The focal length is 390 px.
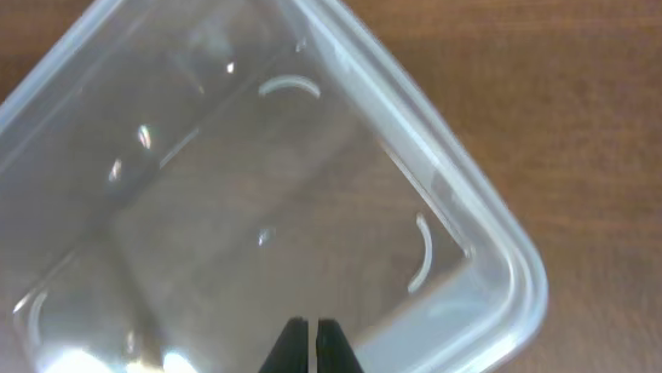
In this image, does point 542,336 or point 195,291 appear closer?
point 542,336

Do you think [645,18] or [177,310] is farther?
[177,310]

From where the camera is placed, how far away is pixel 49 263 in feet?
0.905

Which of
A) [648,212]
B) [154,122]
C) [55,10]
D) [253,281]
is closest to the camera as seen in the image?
[648,212]

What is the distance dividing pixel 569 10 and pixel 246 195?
19.7 cm

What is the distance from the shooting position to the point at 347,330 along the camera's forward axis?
213mm

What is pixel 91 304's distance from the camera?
0.261 metres

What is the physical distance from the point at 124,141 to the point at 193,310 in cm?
12.7

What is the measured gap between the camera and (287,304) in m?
0.223

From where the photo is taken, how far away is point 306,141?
0.231 meters

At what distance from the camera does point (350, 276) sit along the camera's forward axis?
0.216m

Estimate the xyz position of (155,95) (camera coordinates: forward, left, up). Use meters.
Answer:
(0.264, 0.121, 0.063)

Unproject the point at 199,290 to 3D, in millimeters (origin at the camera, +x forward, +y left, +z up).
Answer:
(240, 82, -64)

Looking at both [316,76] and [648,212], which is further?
[316,76]

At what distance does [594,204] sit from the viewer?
18.9 cm

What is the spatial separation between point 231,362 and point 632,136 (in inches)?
9.45

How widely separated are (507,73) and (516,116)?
23 millimetres

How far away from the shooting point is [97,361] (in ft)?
0.838

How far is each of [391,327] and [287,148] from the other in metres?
0.116

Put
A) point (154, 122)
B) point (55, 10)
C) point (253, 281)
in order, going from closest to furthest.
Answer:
point (253, 281), point (154, 122), point (55, 10)

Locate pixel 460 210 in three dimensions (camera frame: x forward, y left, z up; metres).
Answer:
(0.204, -0.066, -0.012)

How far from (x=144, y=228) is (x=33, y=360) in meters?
0.137

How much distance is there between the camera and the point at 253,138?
9.45 inches
